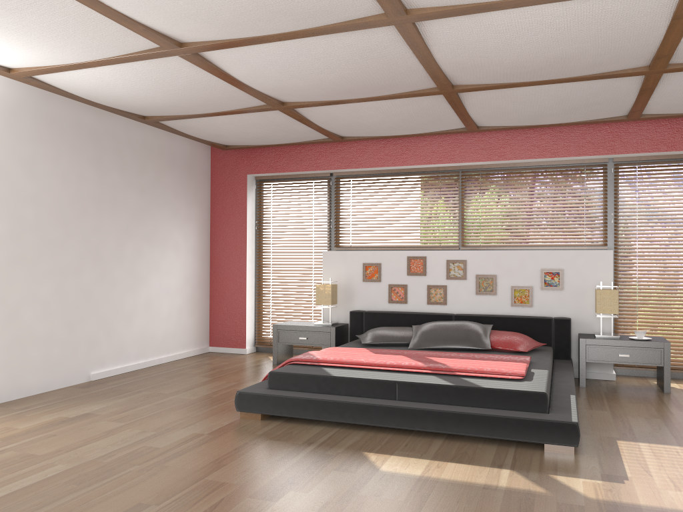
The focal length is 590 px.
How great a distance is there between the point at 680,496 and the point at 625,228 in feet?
11.6

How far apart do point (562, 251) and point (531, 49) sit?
2.64 meters

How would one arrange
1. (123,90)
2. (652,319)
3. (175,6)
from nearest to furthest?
(175,6)
(123,90)
(652,319)

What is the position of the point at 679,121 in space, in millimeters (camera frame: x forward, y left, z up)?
(5377, -3077, 1228)

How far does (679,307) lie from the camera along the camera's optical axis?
5.52m

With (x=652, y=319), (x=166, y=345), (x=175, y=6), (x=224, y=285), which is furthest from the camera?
(x=224, y=285)

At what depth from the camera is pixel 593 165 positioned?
5.79m

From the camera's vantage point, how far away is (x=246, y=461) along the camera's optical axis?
318cm

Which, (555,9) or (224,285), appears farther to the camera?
(224,285)

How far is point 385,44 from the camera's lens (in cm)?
351

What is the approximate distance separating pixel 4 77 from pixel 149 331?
2708 mm

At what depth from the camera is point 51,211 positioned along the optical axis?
4.90 metres

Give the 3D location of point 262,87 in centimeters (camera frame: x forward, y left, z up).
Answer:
(434, 58, 124)

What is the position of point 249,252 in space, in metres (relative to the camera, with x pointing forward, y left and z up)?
(6.97, 1.09, 0.04)

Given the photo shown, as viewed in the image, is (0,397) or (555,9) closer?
(555,9)

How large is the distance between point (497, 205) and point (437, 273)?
3.06 ft

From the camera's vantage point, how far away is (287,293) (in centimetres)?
695

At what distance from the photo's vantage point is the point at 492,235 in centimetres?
612

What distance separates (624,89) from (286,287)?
161 inches

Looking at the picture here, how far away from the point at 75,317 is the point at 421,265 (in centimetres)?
330

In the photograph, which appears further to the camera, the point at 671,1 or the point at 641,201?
the point at 641,201

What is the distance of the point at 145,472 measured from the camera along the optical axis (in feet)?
9.84

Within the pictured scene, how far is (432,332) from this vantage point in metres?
5.25
